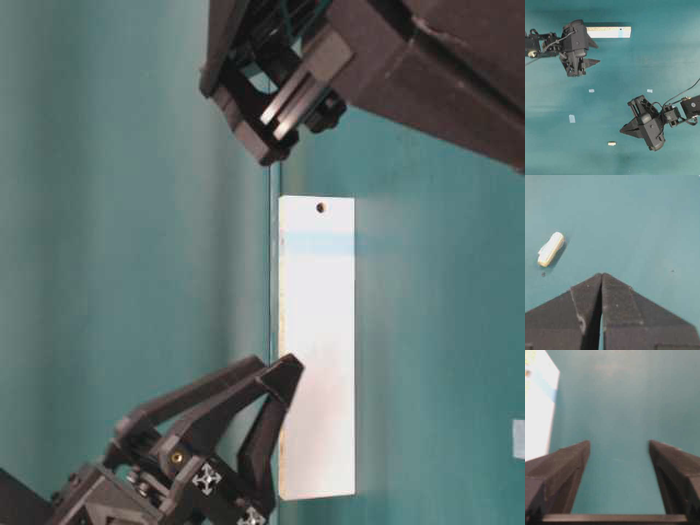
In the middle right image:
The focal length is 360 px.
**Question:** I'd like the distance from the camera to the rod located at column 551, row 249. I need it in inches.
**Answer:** 8.8 inches.

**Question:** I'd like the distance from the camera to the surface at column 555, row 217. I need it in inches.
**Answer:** 9.4 inches.

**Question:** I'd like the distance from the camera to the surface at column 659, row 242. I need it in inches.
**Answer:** 9.8 inches.

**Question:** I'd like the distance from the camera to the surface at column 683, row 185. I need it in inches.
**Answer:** 10.8 inches.

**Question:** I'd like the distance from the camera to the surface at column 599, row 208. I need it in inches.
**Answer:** 9.8 inches.

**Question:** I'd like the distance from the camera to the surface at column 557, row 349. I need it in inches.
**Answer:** 3.0 inches.

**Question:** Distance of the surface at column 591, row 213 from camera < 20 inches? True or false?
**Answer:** True.

